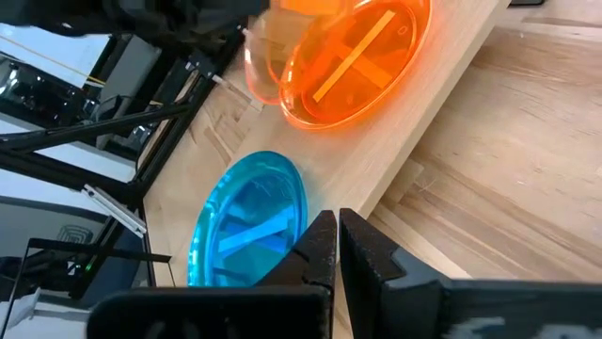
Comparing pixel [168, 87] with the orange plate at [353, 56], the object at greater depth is pixel [168, 87].
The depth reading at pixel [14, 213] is 60 inches.
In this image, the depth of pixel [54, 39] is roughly 103 inches.
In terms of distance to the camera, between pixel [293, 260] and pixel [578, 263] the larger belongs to pixel [578, 263].
